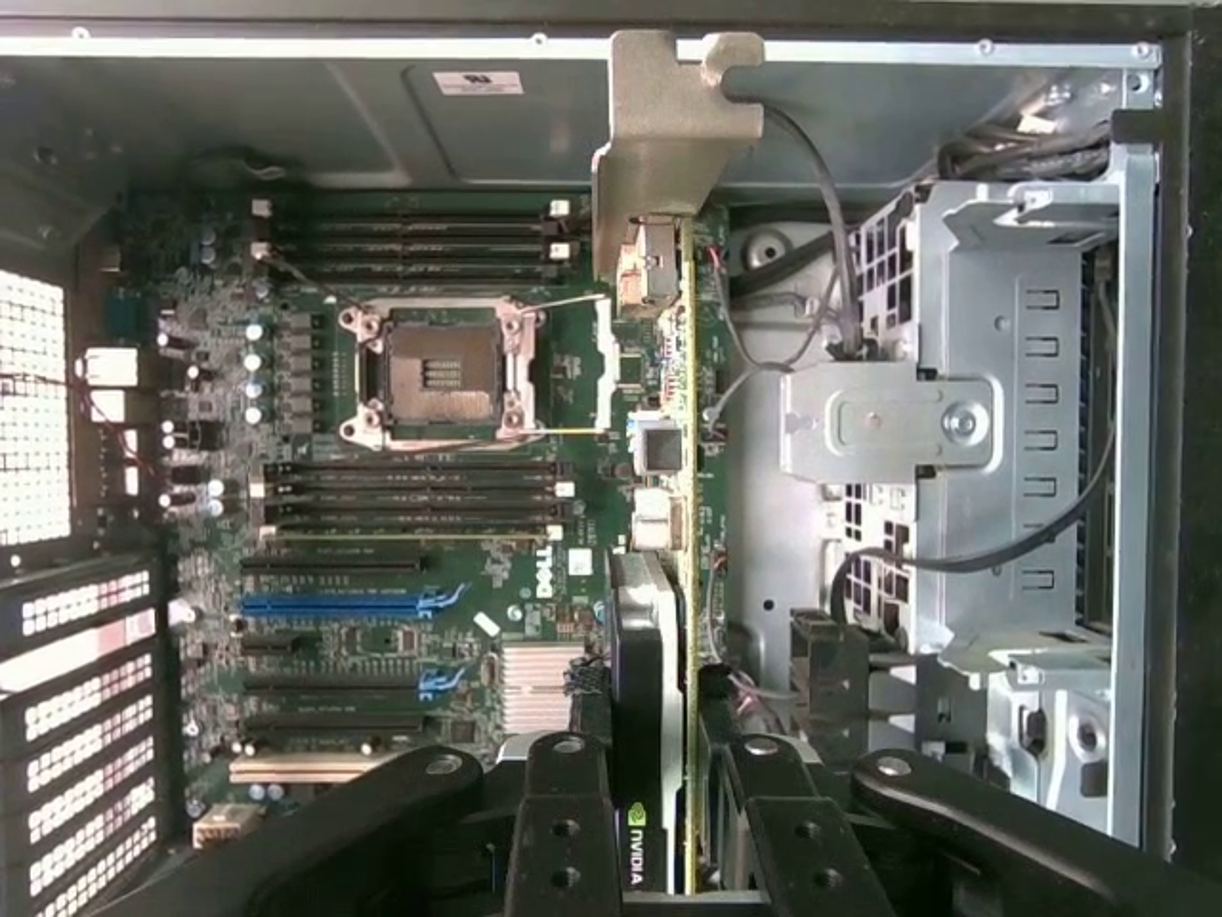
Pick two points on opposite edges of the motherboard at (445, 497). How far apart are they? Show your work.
Actual size ≈ 28.1 cm
Edges: (161, 506), (722, 489)
Size in the image = √((722 − 161)² + (506 − 489)²) = 561 px
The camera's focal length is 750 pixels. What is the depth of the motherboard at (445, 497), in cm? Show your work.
Distance from the camera = focal length × actual size ÷ size in the image = 750 × 28.1 ÷ 561 = 37.6 cm
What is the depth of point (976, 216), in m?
0.261
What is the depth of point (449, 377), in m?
0.377
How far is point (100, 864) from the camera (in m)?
0.329
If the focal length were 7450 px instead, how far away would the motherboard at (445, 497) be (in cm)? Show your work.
Distance from the camera = focal length × actual size ÷ size in the image = 7450 × 28.1 ÷ 561 = 373.2 cm
